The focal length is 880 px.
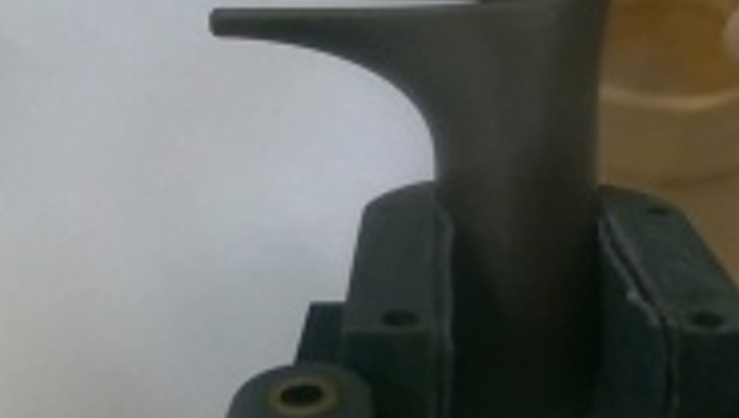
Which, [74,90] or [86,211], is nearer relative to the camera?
[86,211]

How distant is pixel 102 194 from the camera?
305 millimetres

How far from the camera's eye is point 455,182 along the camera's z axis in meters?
0.089

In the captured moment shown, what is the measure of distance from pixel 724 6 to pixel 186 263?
17.2cm

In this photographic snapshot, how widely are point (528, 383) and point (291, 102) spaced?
0.249 metres

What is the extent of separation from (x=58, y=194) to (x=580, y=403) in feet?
0.831

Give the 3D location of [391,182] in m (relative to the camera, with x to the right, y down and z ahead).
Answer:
(0.008, -0.009, 0.288)

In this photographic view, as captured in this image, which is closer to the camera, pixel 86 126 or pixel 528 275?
pixel 528 275

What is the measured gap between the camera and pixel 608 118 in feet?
0.600

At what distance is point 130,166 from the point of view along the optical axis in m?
0.314

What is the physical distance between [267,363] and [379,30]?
0.547 ft

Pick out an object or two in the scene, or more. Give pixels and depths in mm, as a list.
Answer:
- cup [712,150]: 179 mm
- comb handle [520,267]: 89 mm

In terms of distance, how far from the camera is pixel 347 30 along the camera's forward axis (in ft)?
0.292

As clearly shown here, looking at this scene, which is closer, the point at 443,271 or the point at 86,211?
the point at 443,271

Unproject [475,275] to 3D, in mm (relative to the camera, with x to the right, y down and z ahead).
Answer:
(11, 7, 90)

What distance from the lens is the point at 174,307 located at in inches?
10.28

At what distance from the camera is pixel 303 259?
26.8 centimetres

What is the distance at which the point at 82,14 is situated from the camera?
40.4 cm
